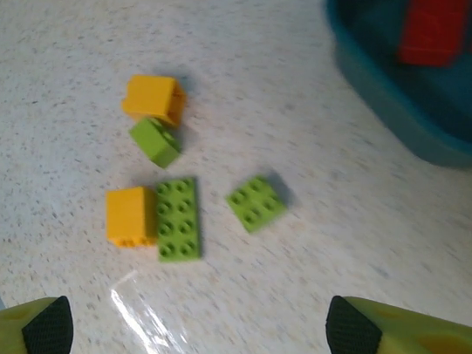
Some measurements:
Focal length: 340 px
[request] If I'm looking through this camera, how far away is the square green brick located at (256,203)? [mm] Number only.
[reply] 238
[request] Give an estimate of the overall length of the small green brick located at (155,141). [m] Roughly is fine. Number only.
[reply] 0.04
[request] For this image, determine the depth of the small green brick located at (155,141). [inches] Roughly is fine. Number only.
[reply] 10
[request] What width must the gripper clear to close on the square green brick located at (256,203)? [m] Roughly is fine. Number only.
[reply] 0.03
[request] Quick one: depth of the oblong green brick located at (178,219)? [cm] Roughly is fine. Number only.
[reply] 26
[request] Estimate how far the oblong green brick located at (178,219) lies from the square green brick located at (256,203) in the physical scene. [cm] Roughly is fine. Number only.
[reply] 6
